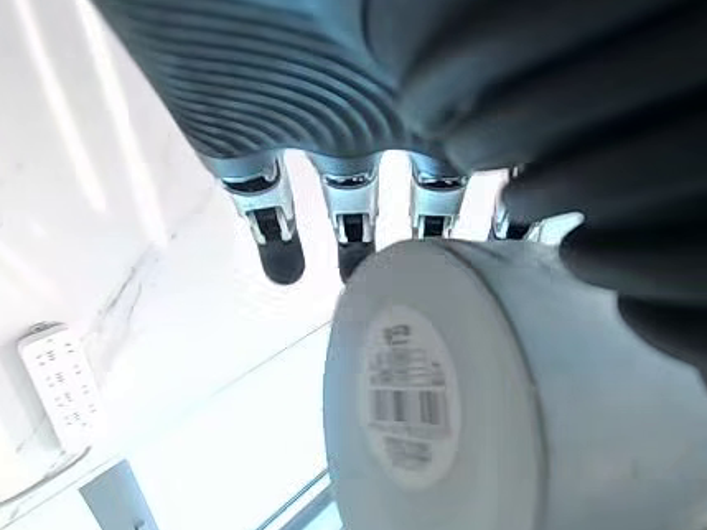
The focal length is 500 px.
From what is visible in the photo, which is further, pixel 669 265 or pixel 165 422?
pixel 165 422

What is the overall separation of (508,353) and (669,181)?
37 mm

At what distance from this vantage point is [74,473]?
71.6 cm

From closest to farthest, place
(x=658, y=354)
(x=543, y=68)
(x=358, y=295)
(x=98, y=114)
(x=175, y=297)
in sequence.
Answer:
(x=543, y=68), (x=658, y=354), (x=358, y=295), (x=98, y=114), (x=175, y=297)

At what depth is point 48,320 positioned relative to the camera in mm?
624

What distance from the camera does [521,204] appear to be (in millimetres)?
71

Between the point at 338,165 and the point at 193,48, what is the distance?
3.9 centimetres

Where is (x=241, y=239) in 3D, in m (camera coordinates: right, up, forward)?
(-0.158, 0.038, 0.731)

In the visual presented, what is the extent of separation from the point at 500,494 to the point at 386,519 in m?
0.035

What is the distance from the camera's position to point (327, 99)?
82 mm

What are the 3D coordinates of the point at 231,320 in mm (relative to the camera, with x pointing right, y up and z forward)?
(-181, -81, 774)

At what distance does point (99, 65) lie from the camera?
55.3cm

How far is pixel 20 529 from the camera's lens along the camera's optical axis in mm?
693

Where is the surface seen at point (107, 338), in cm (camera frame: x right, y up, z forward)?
(-30.8, -9.1, 67.3)

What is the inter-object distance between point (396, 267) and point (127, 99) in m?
0.573

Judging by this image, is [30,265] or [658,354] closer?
[658,354]

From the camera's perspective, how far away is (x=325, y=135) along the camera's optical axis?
94 millimetres

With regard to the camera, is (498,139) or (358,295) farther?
(358,295)

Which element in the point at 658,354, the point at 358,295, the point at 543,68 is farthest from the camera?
the point at 358,295

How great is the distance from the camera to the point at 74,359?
2.152 ft

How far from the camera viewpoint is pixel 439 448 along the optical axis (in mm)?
92

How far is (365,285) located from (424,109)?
0.164ft

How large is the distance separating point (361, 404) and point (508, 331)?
0.044 meters
